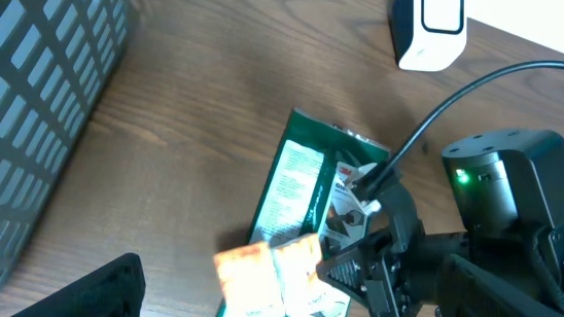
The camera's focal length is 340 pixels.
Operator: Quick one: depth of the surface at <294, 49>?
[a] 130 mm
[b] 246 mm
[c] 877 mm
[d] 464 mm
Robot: d
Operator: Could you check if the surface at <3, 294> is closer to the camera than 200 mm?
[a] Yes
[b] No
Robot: b
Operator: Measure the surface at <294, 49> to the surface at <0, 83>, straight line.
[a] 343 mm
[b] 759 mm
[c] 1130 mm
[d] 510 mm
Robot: a
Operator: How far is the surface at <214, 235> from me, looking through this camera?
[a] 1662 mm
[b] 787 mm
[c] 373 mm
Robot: c
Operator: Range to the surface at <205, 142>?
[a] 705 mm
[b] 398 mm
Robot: b
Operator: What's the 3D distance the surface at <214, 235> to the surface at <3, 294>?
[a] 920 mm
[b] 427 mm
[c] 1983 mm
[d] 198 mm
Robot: d
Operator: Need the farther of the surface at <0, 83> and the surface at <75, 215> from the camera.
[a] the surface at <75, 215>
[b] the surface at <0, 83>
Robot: a
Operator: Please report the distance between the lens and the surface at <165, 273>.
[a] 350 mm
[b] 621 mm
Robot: a
